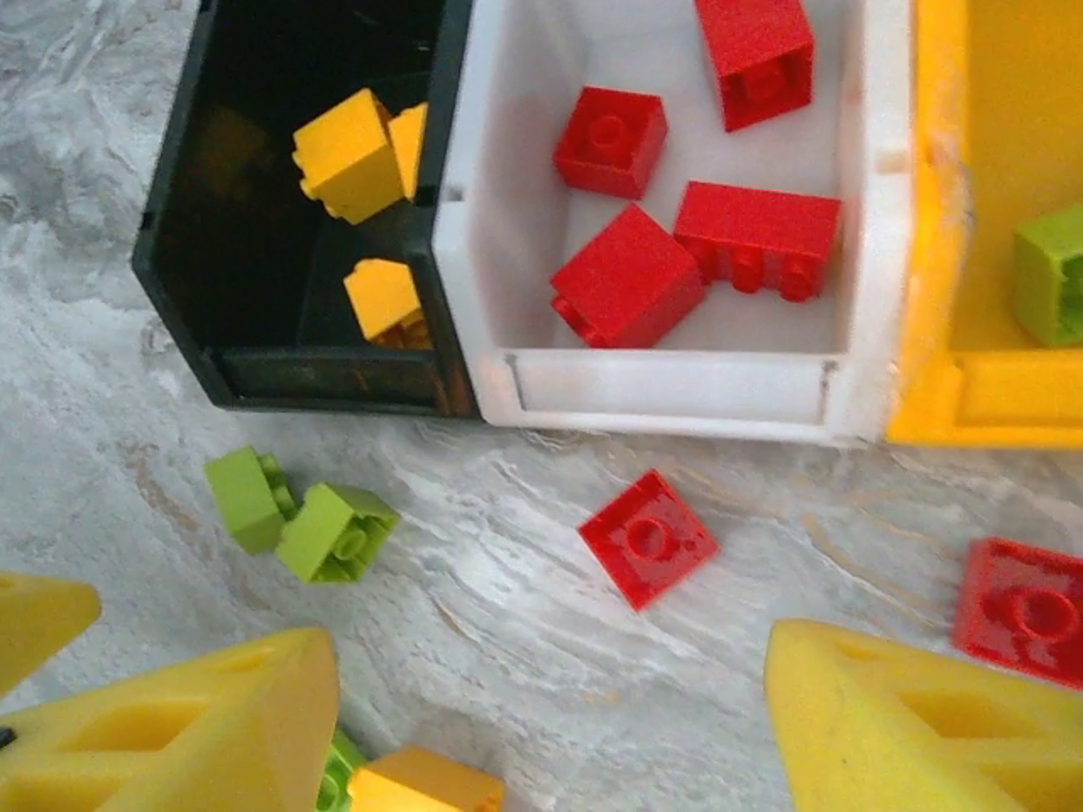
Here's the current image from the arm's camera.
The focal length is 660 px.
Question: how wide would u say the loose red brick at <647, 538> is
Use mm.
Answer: 32 mm.

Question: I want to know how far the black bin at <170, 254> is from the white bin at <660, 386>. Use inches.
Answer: 7.0 in.

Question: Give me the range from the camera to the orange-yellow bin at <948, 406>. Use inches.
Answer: 6.6 in.

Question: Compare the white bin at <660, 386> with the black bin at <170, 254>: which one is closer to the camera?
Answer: The white bin.

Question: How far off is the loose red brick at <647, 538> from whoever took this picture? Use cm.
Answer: 20.6 cm.

